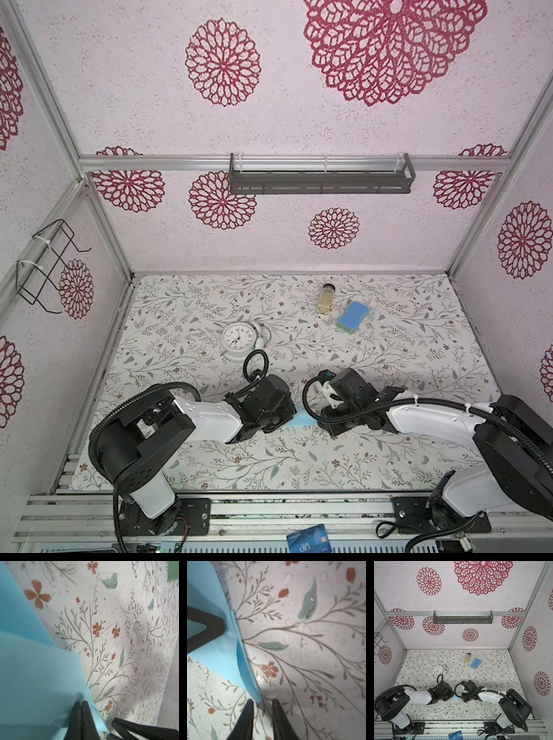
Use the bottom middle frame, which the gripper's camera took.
Prompt: Gripper needs to go left or right to reach the paper @ (221, 656)? Answer in a sentence.
Response: Compared with the jaws, the paper @ (221, 656) is off to the left.

Prompt: How far forward is the paper @ (221, 656), measured from the fingertips along where the gripper points? Answer in a sentence.
Response: The remaining forward travel before the fingers are even with the paper @ (221, 656) is 36 millimeters.

